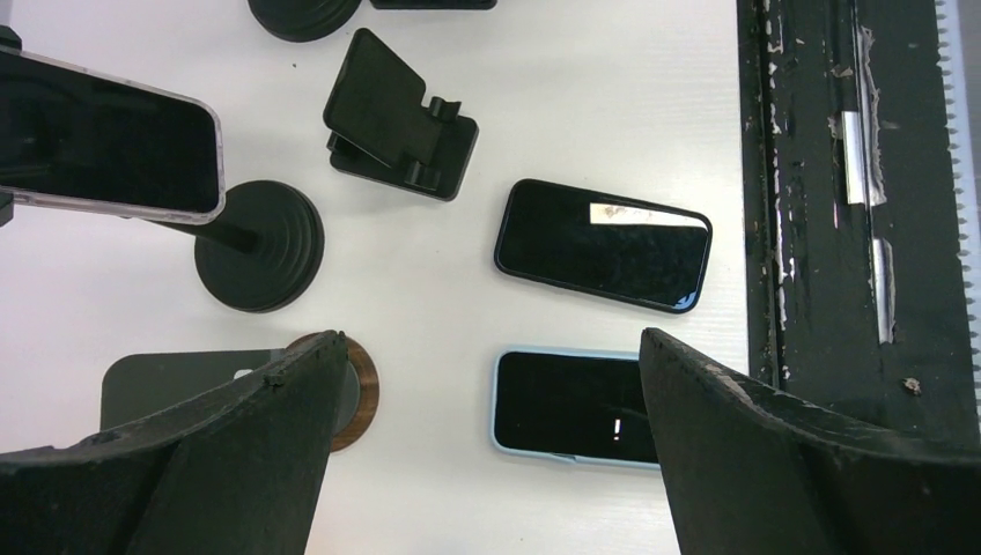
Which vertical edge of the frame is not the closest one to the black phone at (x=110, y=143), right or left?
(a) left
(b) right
b

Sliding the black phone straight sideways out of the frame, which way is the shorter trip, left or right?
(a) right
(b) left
b

